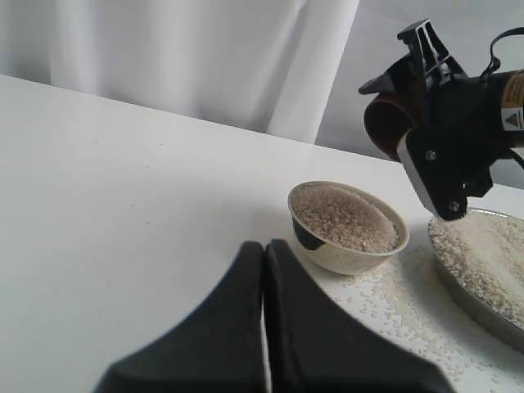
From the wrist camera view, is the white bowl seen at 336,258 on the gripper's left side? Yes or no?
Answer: No
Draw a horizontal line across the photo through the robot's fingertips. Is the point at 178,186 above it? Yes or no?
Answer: Yes
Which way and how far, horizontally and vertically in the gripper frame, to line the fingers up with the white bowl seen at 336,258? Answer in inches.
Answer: right: 2.7 and down: 5.1
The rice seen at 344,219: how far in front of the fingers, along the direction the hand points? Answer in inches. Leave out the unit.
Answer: 11.4
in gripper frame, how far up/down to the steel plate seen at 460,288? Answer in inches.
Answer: down: 6.4
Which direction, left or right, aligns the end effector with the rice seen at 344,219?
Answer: right
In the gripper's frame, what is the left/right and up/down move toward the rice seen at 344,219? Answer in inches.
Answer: right: 3.5 and down: 4.8
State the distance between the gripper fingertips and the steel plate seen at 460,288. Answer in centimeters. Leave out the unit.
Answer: 33.4
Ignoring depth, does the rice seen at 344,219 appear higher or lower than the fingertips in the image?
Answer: Higher
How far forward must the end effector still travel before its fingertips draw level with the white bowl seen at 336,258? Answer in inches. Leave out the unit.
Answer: 8.8
